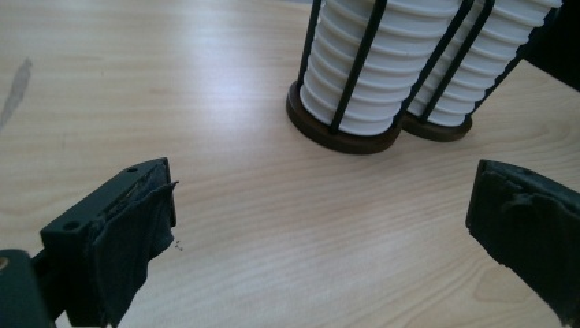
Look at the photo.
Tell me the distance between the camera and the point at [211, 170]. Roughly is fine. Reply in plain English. Its depth is about 0.20 metres.
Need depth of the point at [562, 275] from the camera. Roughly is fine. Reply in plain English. I'd say 0.06 metres.
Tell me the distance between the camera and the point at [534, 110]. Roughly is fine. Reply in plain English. 0.39 metres, roughly.
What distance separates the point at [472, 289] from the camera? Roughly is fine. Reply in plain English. Looks like 0.18 metres.
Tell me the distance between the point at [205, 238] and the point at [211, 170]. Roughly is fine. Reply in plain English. About 0.05 metres apart.
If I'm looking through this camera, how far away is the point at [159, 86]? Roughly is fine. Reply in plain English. Close to 0.25 metres.
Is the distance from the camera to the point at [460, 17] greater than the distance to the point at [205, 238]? yep
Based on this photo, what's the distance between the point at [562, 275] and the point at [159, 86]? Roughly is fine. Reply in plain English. Estimated: 0.27 metres.
